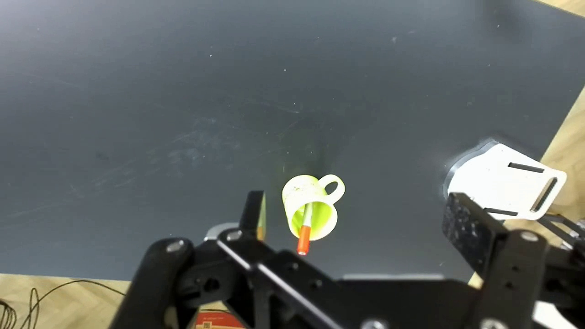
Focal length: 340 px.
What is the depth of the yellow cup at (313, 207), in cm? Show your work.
Real size ≈ 11.9 cm
Edges: (313, 176), (314, 239)
Size in pixels = √((314 − 313)² + (239 − 176)²) = 63 px
Depth = focal length × real size / size in pixels = 340 × 11.9 / 63 = 64.2 cm
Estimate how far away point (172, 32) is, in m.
0.506
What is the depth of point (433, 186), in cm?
72.0
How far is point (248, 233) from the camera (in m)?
0.119
